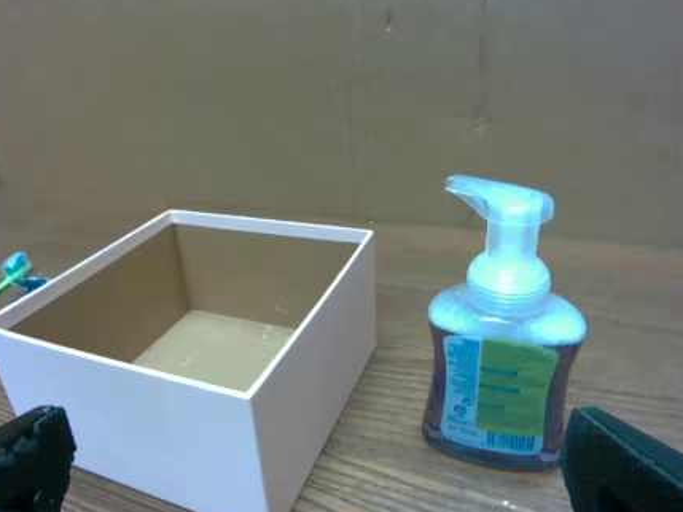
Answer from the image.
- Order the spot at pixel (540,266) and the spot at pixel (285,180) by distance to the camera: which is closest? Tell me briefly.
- The closer one is the spot at pixel (540,266).
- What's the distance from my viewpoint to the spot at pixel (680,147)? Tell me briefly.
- The depth is 0.520 metres.
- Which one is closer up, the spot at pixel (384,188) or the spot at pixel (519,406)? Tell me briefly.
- The spot at pixel (519,406), by the look of it.
